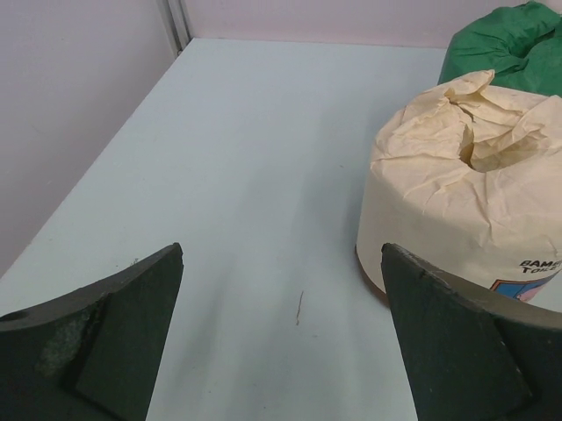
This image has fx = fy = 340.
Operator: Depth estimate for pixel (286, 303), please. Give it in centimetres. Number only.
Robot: 24.5
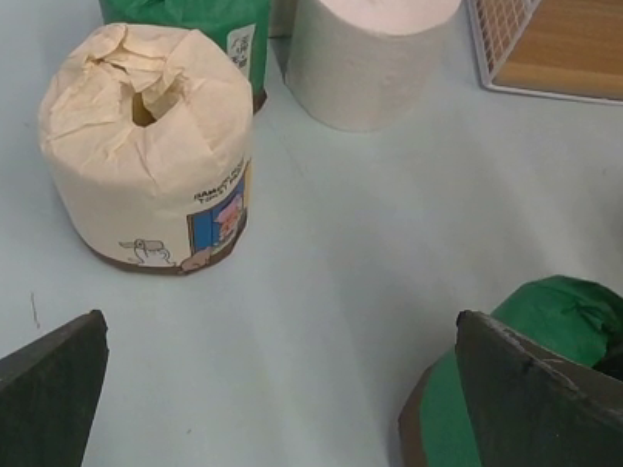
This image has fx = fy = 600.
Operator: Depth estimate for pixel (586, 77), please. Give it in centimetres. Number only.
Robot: 53.1
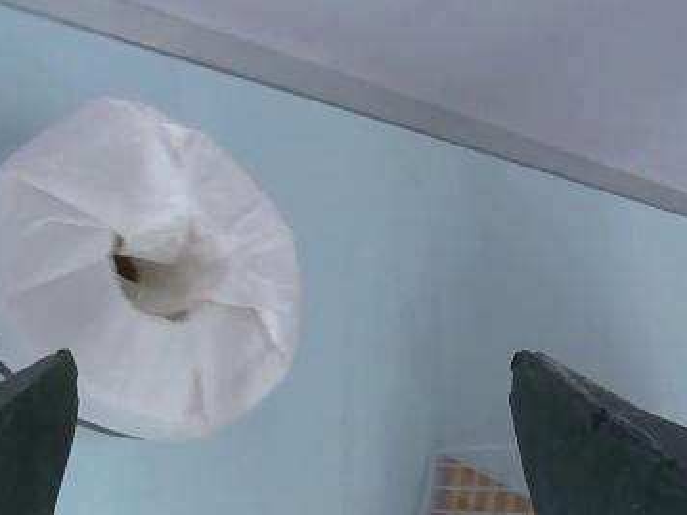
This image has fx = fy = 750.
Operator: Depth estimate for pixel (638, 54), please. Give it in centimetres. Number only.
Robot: 47.5
